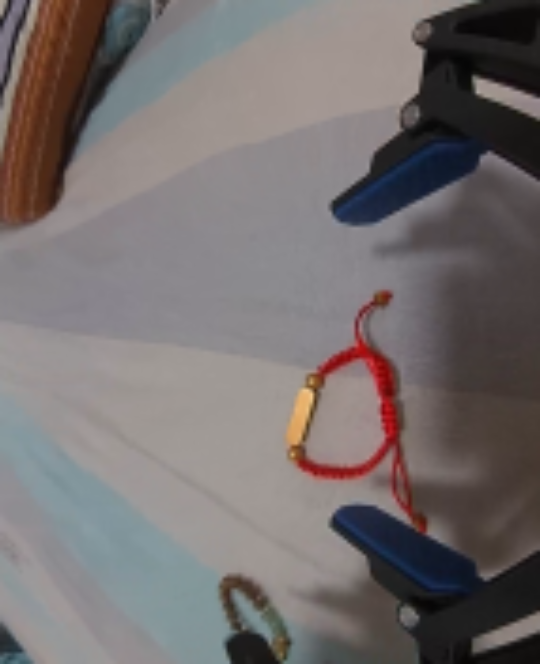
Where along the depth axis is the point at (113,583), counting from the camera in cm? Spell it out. Twenty-seven centimetres.
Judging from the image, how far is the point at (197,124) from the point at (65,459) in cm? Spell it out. Thirty-nine centimetres.
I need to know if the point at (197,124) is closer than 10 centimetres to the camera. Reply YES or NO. NO.
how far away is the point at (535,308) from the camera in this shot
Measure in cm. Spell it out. Eleven centimetres.
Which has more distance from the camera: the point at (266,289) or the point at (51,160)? The point at (51,160).
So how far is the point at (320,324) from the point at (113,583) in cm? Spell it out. Thirty-four centimetres.
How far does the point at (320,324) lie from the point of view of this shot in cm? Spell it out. Seventeen centimetres.
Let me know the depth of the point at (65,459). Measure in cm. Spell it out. Thirty-four centimetres.
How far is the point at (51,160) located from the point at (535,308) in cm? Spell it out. Sixty-three centimetres.
